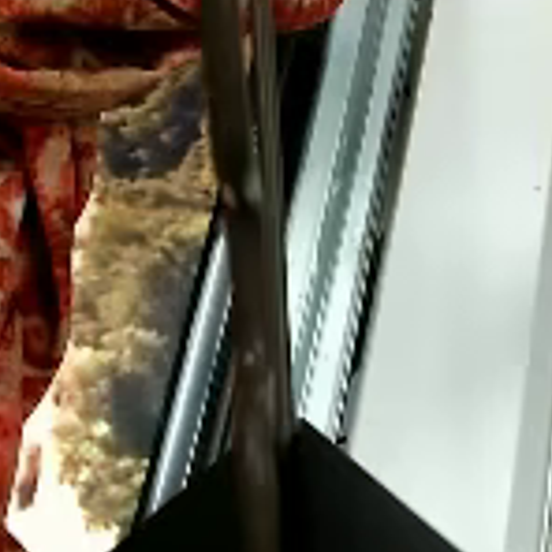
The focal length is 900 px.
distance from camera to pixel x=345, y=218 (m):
0.373
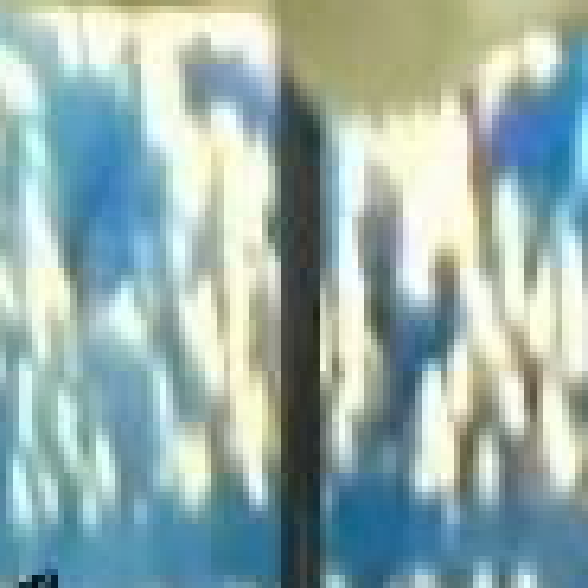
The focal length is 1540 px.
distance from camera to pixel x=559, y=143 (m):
0.187
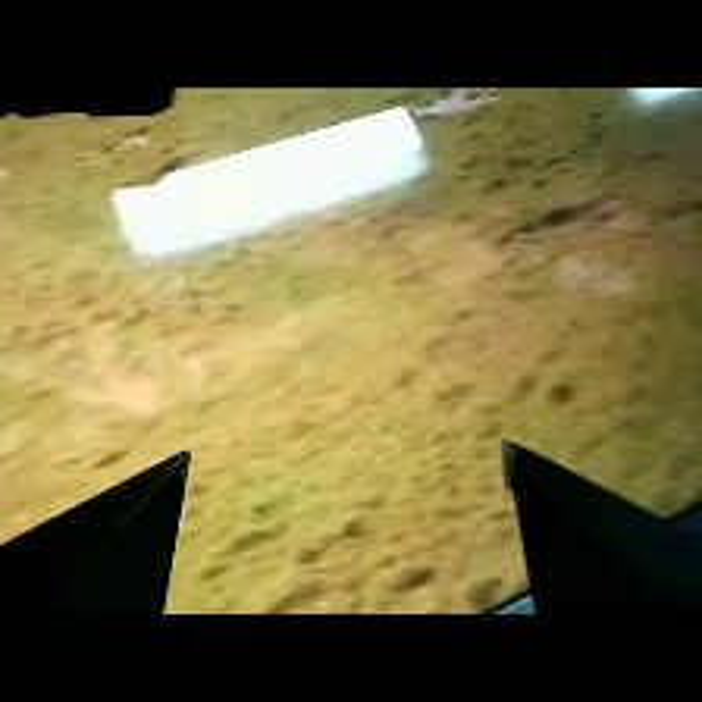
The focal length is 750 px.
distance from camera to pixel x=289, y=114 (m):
0.457
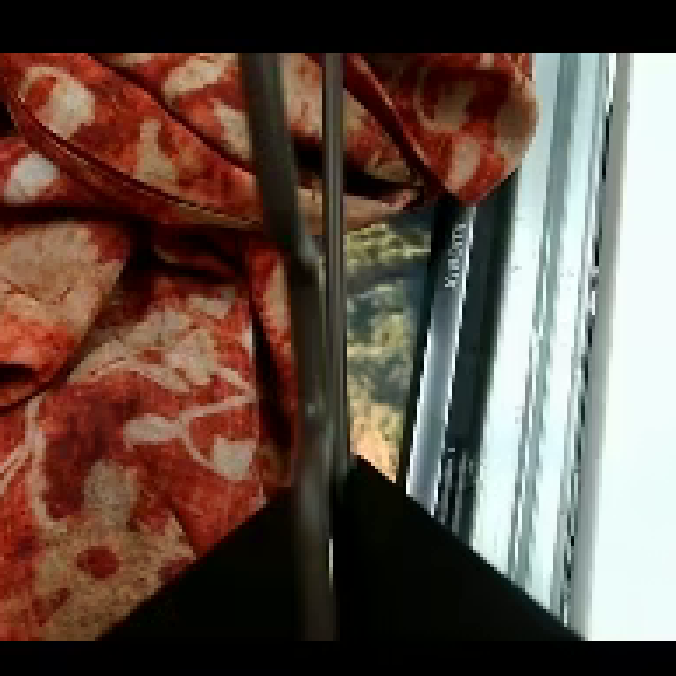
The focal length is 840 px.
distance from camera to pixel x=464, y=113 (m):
0.290
